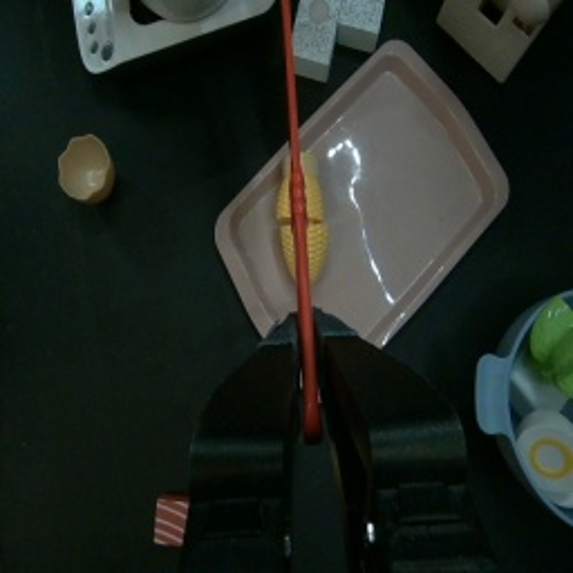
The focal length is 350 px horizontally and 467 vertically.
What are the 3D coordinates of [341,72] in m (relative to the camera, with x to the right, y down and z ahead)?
(0.055, -0.161, 0.349)

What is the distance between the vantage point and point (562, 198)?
0.315 meters

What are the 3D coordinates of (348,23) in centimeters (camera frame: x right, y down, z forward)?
(5.9, -19.0, 33.4)

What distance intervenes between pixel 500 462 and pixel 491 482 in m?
0.014

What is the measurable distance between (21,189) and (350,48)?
13.80 inches

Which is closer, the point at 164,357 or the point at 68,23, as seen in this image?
the point at 164,357

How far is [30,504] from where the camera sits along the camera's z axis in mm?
304

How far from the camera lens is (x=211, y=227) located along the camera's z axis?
33.3cm

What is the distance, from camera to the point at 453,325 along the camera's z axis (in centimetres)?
30.4

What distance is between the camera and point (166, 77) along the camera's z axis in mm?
362

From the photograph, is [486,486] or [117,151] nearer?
[486,486]

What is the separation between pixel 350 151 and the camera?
33.4 cm

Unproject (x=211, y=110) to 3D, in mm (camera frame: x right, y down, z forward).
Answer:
(-75, -133, 352)

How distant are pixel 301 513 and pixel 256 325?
0.402 ft

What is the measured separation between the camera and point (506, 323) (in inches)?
11.85

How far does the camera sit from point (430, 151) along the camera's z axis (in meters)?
0.329

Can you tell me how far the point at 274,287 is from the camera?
1.045 feet

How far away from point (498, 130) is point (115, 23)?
371 millimetres

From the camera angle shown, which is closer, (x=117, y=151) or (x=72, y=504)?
(x=72, y=504)

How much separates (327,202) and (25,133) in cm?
31.9

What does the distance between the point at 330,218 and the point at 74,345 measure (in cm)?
25.3
